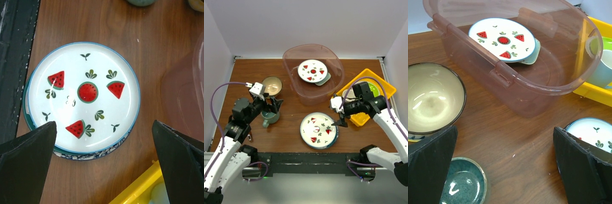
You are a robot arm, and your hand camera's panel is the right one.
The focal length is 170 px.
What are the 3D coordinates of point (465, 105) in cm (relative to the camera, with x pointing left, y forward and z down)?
(11.2, 42.0, 0.9)

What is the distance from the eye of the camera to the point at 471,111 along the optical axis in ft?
1.36

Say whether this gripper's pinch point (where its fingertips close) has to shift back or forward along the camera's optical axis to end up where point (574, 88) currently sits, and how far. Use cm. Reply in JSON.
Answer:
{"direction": "forward", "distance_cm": 15.1}

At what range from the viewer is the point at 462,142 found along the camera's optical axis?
1.216 ft

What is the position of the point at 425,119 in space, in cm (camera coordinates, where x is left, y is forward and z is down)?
(15.5, 30.7, 3.3)

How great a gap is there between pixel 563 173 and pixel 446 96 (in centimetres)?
26.8

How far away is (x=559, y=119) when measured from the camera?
1.452ft

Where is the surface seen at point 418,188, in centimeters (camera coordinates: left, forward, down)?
(4.9, 8.7, 4.6)

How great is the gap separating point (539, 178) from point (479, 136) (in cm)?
16.2

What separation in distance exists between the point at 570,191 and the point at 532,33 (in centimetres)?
56.3

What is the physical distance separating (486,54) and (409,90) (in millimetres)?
152

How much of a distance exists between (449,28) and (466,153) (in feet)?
0.85

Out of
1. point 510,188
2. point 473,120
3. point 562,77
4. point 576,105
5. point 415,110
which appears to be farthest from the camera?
point 562,77

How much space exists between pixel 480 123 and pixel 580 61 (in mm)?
338

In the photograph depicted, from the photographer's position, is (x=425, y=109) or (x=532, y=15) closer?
(x=425, y=109)

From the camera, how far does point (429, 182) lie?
10.0cm

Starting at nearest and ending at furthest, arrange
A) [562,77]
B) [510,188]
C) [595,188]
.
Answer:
[595,188], [510,188], [562,77]

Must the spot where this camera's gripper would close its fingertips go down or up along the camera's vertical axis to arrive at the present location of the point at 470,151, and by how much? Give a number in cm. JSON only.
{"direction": "down", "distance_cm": 8.3}

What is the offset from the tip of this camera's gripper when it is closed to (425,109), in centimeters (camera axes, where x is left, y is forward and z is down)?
(15.5, 16.6, -1.2)

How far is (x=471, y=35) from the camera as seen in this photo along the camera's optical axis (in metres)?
0.50

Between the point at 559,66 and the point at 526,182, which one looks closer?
the point at 526,182

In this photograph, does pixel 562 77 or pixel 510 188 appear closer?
pixel 510 188

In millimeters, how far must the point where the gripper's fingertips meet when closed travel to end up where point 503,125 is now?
261

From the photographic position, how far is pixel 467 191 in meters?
0.30

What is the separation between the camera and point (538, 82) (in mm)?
499

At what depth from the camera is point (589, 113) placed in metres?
0.47

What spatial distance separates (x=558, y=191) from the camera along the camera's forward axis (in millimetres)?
346
